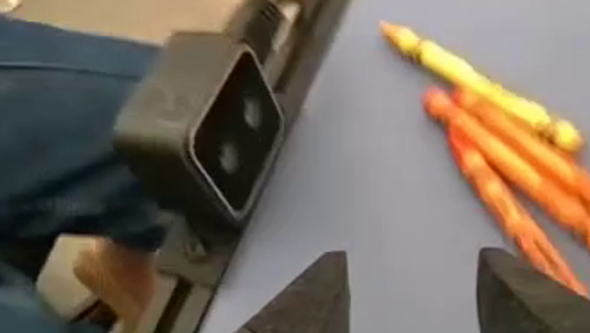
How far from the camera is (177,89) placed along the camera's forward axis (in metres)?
0.172

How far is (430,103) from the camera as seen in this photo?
8.45 inches

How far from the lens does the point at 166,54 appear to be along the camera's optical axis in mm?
182

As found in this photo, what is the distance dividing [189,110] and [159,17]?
1.530m

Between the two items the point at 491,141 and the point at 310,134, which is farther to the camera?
the point at 310,134

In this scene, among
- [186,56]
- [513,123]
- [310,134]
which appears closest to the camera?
[186,56]

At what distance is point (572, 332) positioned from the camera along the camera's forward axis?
0.226 ft

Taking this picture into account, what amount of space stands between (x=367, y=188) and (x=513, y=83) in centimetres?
7.1

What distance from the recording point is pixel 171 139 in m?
0.162

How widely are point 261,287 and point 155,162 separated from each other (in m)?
0.055

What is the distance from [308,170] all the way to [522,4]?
0.116m

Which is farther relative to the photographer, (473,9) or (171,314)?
(473,9)

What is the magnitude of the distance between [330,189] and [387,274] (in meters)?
0.039

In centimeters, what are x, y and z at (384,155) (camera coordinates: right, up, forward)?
(3.3, 0.4, 21.3)

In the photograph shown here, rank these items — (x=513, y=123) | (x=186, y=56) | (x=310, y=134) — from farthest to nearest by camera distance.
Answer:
1. (x=310, y=134)
2. (x=513, y=123)
3. (x=186, y=56)

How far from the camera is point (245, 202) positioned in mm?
197

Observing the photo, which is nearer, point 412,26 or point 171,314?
point 171,314

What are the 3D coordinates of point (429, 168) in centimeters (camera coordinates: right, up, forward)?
(4.8, -0.1, 20.6)

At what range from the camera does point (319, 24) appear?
0.838 ft

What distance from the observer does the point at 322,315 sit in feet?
0.253

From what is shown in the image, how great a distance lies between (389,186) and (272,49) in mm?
68

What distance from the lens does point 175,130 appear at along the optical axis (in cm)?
16.3

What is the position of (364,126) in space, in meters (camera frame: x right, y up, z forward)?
(0.027, 0.015, 0.222)
